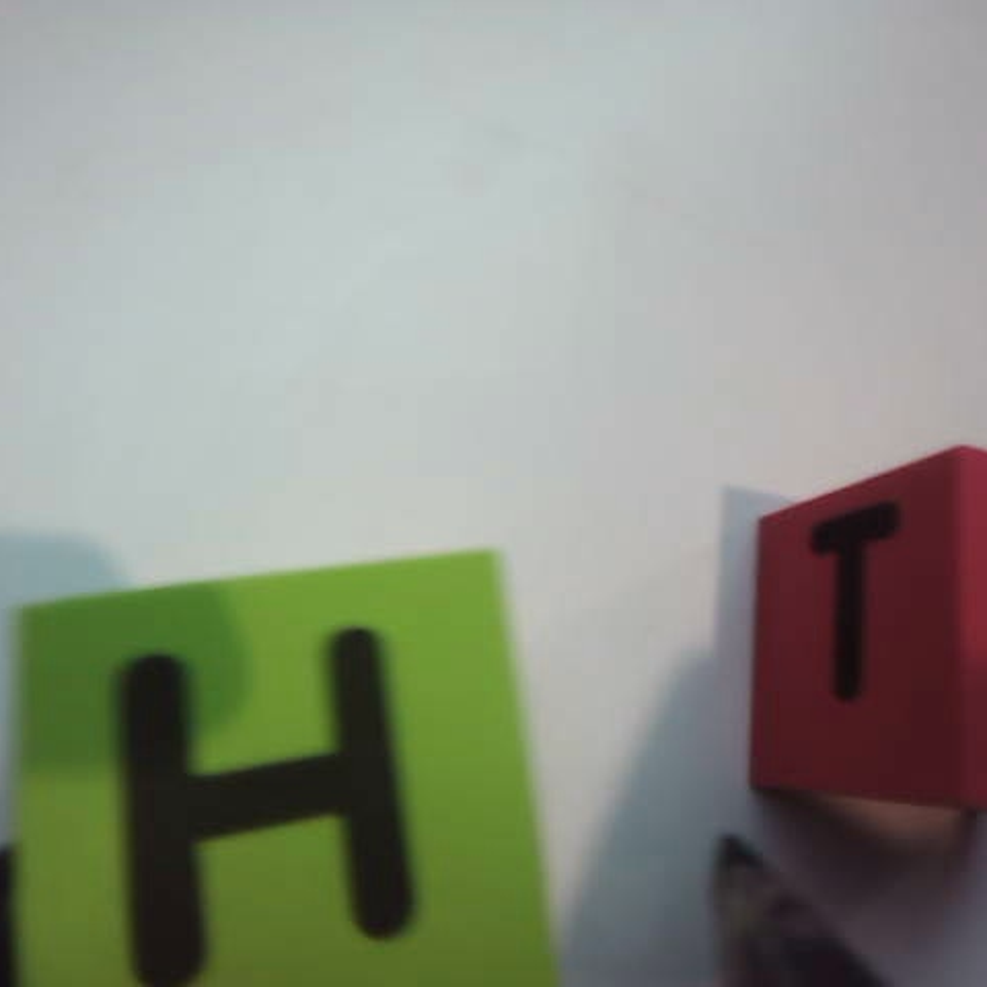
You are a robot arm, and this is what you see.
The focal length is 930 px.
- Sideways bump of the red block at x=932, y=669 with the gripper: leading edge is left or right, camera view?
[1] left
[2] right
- 2
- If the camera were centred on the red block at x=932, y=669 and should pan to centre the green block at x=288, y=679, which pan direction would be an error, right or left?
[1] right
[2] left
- 1
